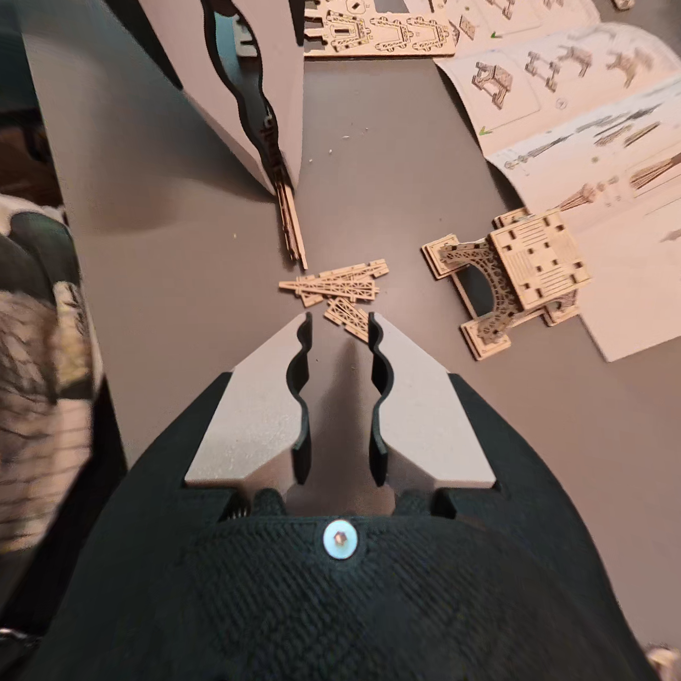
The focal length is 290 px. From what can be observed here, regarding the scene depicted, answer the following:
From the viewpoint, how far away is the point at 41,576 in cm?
17.6

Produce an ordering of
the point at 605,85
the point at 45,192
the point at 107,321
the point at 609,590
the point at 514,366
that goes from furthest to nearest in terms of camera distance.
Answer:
the point at 45,192, the point at 605,85, the point at 514,366, the point at 107,321, the point at 609,590

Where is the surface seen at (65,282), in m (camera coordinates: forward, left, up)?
(0.201, 0.194, 0.041)

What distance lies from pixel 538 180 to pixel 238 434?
24.3 cm

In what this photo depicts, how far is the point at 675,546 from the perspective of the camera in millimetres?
179

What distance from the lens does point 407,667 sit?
37 millimetres

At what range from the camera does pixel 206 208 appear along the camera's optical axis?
0.182 metres

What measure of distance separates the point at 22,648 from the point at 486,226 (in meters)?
0.392

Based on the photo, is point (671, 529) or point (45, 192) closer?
point (671, 529)

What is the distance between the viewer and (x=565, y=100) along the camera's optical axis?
213 millimetres

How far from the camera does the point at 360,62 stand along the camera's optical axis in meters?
0.213

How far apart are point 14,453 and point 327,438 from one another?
0.176 m

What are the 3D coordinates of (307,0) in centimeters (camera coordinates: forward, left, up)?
(21.8, 2.5, 25.9)

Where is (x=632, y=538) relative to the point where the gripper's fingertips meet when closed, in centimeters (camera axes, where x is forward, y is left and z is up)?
(2.5, -18.1, -13.7)

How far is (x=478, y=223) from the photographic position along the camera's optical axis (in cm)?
20.2

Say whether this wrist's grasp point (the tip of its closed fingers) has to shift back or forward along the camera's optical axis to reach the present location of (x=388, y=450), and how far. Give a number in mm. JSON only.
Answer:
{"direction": "back", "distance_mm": 83}

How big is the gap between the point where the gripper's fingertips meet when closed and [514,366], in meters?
0.124

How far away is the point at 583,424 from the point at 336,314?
0.576 ft

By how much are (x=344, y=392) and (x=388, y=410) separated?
95mm

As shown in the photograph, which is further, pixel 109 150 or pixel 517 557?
pixel 109 150

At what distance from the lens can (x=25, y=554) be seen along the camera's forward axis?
160 mm

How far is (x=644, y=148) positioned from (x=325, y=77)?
0.219 m

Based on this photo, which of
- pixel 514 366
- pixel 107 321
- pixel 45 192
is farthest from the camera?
pixel 45 192

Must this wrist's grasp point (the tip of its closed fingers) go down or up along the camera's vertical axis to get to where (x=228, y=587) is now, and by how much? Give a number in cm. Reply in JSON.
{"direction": "down", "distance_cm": 5.3}

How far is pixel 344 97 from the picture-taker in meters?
0.207

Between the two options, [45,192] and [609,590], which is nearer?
[609,590]

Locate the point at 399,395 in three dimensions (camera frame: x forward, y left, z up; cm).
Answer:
(8.4, -1.7, -1.6)
